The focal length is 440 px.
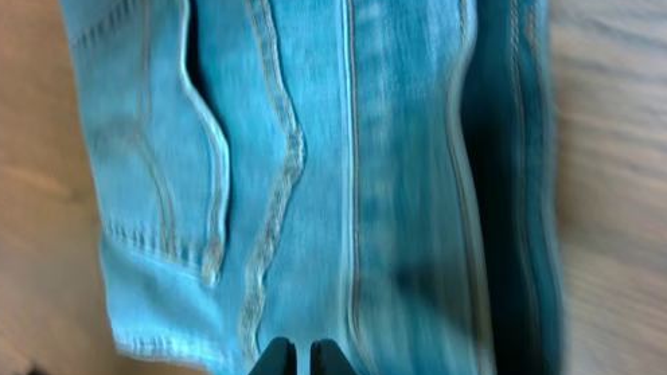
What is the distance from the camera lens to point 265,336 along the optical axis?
0.25m

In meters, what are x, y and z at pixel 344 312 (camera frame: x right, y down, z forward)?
(0.005, 0.063, 0.219)

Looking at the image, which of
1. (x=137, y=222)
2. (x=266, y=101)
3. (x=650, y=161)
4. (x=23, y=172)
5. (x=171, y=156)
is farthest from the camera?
(x=23, y=172)

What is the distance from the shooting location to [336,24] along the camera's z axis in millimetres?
198

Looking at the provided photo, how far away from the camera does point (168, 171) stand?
26.7cm

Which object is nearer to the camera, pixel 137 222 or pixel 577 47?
pixel 577 47

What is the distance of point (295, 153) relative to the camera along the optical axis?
0.22 metres

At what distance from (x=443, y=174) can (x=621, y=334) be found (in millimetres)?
93

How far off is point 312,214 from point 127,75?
0.509 feet

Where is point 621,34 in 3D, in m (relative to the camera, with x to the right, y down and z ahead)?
(0.102, -0.054, 0.163)

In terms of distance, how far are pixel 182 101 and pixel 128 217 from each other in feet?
0.32

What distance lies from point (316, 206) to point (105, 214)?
17.9 centimetres

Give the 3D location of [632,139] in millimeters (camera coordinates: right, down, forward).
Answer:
(108, -17, 166)

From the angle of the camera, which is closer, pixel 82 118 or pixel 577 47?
pixel 577 47

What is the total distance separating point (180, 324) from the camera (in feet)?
0.93

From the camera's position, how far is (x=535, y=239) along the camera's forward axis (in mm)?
180

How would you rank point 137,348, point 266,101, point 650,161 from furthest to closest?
point 137,348 > point 266,101 > point 650,161

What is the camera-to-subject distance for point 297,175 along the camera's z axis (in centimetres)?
22.1

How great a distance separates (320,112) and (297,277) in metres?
0.09

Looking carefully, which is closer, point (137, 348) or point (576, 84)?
point (576, 84)

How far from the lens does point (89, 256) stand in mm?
326

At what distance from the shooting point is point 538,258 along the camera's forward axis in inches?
7.10

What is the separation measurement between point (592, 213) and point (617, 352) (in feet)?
0.19
